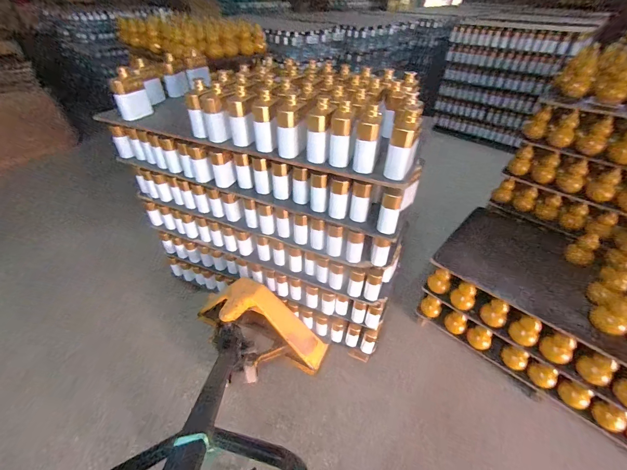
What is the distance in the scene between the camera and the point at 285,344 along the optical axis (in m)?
1.26

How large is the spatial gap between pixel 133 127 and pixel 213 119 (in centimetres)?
39.2

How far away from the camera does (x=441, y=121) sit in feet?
5.53

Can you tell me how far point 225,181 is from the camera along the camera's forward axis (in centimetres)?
104.8

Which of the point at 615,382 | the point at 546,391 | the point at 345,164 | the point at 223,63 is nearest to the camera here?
the point at 345,164

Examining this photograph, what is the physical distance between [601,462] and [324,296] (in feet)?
3.78

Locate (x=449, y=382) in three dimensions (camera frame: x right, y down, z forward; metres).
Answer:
(0.640, 0.694, 1.364)

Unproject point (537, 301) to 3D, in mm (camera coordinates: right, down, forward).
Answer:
(873, 261, 1135)

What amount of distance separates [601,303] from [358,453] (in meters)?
1.03

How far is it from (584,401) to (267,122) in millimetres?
1507

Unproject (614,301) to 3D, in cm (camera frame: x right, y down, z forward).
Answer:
(103.6, 22.8, 100.2)

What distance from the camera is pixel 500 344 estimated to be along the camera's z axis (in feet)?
4.17

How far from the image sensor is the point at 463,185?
1.75 m

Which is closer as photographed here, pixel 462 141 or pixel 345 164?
pixel 345 164

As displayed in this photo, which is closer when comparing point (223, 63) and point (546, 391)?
point (546, 391)

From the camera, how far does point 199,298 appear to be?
1.58 metres

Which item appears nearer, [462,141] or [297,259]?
[297,259]

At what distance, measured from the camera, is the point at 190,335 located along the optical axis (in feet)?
4.54

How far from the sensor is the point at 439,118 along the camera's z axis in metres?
1.69

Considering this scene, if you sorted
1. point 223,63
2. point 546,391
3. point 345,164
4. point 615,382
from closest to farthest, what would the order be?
point 345,164 → point 615,382 → point 546,391 → point 223,63

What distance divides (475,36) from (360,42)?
119.4cm

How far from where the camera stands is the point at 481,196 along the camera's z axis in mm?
1680

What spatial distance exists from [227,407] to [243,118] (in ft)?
3.67
